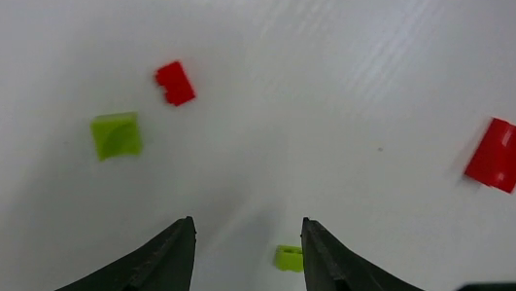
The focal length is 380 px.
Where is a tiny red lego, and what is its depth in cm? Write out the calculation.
Location: (170, 77)
Edge pixels: (165, 66), (183, 103)
Apparent size = √((183 − 165)² + (103 − 66)²) = 41 px
True size ≈ 1.6 cm
Distance = focal length × true size / apparent size = 380 × 1.6 / 41 = 14.8 cm
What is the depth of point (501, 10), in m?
0.17
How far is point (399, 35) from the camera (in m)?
0.17
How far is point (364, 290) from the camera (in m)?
0.08
